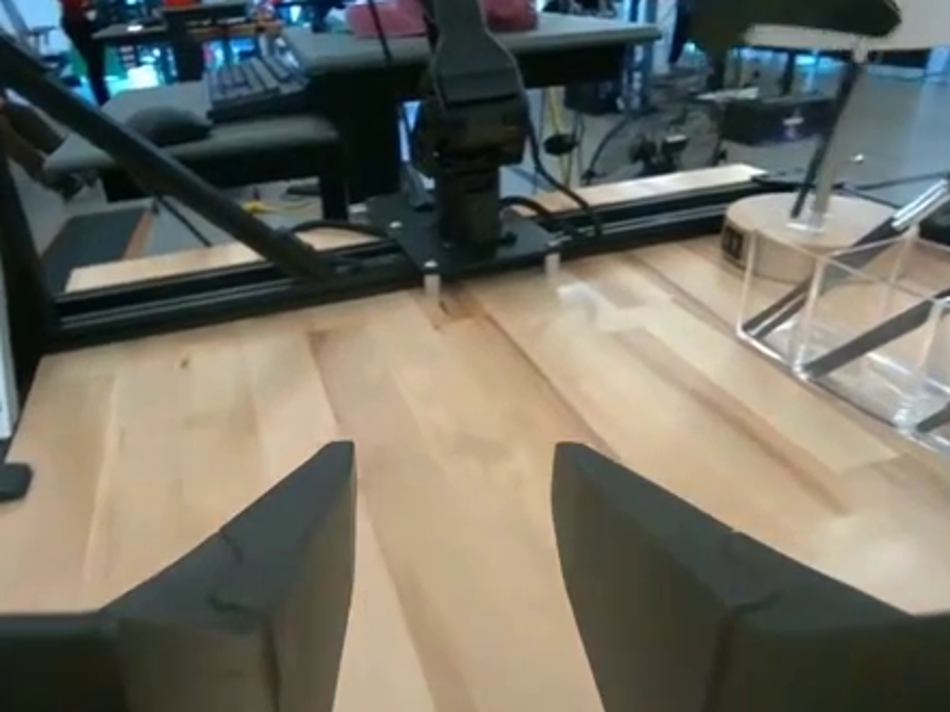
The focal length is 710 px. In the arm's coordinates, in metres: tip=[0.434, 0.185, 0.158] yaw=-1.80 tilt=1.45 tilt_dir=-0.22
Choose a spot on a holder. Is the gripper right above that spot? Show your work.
Holder: pixel (916, 366)
Where the gripper would land: below the picture
Gap right in the picture ≈ 0.266 m
Gap up in the picture ≈ 0.251 m
Picture right, in the arm's axes = (cos(yaw), sin(yaw)) = (cos(-1.80), sin(-1.80)) = (-0.227, -0.974)
Picture up, in the arm's axes = (-sin(yaw), cos(yaw)) = (0.974, -0.227)
Move = gap right × picture right + gap up × picture up = 0.266 × (-0.227, -0.974) + 0.251 × (0.974, -0.227) = (0.184, -0.316) m
New position = tip + move = (0.434, 0.185) + (0.184, -0.316) = (0.618, -0.131) m
Distance to move = √(0.184² + (-0.316)²) = 0.366 m
Lined up (within 0.02 m)? 0.366 ≥ 0.02, so no
